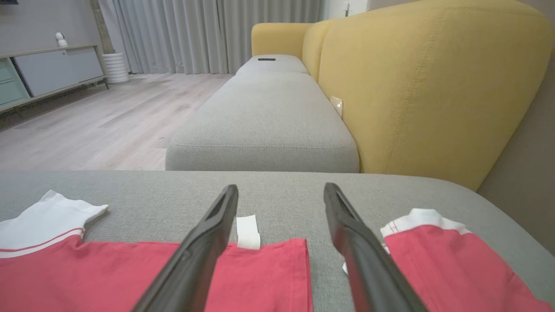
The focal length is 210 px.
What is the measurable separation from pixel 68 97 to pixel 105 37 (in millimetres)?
944

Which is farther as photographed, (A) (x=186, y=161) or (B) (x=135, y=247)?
(A) (x=186, y=161)

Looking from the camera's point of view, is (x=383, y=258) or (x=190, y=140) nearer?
(x=383, y=258)

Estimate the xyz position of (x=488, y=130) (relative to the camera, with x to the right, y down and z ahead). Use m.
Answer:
(0.463, -0.094, 0.452)

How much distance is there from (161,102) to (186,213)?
85.44 inches

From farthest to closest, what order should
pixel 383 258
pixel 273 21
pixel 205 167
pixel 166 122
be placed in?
pixel 273 21 > pixel 166 122 > pixel 205 167 > pixel 383 258

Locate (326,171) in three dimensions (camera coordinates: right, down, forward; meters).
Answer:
(0.133, -0.005, 0.582)

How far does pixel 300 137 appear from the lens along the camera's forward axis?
1.936ft

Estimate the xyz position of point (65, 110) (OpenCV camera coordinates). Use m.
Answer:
(-1.937, -0.570, 1.866)

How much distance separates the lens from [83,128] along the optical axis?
151.9 cm

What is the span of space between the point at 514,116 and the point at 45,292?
2.631 feet

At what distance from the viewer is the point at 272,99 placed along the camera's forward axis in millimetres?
816

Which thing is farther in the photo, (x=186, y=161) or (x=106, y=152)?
(x=106, y=152)

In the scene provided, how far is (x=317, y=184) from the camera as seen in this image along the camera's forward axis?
36.8 cm

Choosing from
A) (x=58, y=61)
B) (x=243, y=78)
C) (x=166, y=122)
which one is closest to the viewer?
(x=243, y=78)

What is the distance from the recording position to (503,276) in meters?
0.187

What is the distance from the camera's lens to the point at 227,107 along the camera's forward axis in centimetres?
73.8

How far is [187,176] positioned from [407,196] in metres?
0.380

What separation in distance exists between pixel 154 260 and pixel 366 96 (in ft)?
2.043

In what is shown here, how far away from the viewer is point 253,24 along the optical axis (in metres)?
3.085

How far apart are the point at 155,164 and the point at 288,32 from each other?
6.986ft

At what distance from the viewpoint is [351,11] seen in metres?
1.727

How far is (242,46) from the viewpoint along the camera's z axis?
10.617 ft
